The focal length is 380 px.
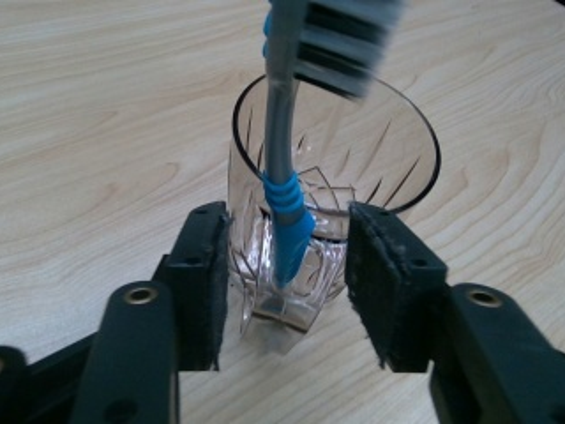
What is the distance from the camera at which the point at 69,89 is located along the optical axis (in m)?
0.266

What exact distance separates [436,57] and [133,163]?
29.7 cm

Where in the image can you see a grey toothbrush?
[278,149]

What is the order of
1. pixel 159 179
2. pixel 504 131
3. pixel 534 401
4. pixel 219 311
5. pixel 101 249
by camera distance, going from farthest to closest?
1. pixel 504 131
2. pixel 159 179
3. pixel 101 249
4. pixel 219 311
5. pixel 534 401

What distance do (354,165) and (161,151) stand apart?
0.422ft

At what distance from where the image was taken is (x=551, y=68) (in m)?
0.395

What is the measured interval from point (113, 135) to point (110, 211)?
61 mm

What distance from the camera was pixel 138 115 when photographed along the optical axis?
0.866ft

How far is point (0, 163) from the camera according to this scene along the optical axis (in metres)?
0.221

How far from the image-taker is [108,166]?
0.235m

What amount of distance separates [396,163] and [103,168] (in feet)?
0.571

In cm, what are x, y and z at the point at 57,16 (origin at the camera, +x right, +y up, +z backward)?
(-19.1, 16.6, -30.8)

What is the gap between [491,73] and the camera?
0.372 meters

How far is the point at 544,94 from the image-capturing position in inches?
14.42

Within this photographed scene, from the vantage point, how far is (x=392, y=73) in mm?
345

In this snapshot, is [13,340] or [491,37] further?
[491,37]

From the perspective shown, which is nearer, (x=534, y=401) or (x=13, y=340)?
(x=534, y=401)

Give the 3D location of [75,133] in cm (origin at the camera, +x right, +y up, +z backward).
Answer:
(-13.9, 5.3, -24.5)
